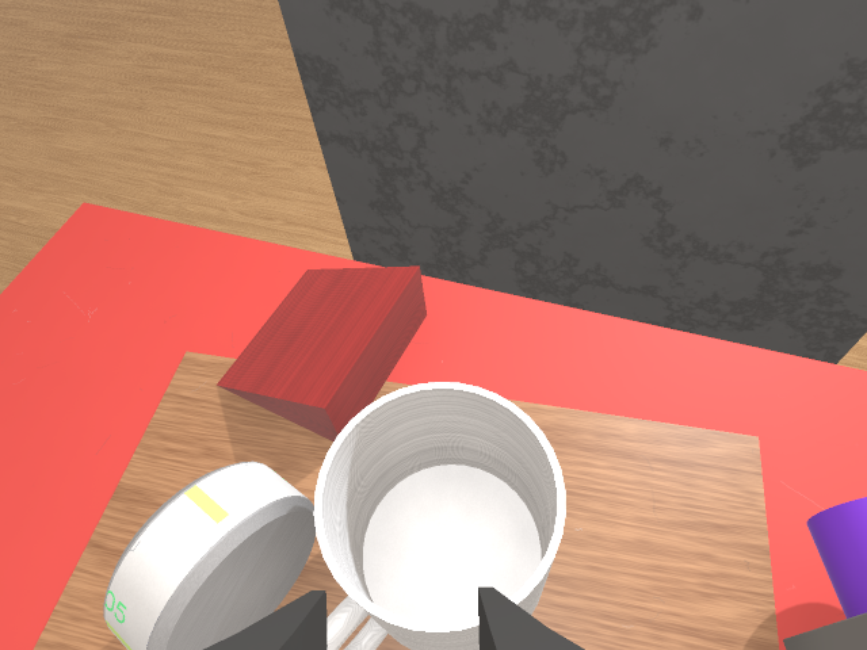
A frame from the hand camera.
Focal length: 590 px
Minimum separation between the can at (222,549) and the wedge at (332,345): 36 millimeters
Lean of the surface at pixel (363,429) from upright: 0 deg
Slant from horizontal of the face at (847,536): 62 deg
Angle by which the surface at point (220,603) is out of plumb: 0 deg
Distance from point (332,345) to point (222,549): 127 millimeters
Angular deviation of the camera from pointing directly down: 35 deg
